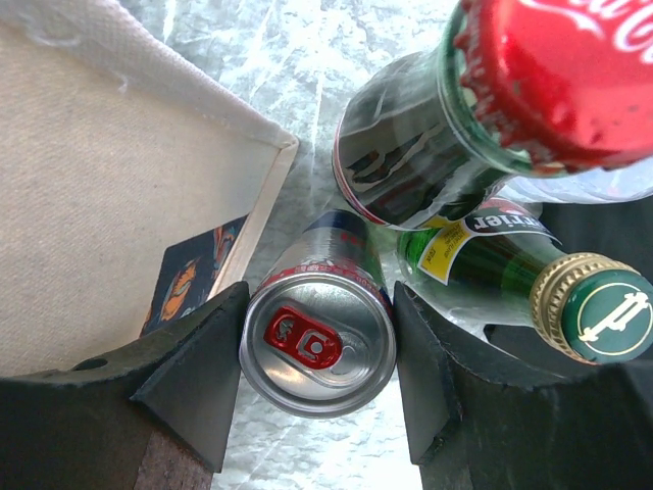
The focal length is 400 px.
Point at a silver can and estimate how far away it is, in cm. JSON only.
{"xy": [318, 347], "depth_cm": 12.4}
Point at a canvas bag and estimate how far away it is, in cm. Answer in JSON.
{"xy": [130, 155], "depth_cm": 9.2}
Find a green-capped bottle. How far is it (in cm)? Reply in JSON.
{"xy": [493, 267], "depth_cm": 14.4}
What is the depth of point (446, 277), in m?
0.170
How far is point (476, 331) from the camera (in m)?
0.293
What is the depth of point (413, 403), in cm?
10.6
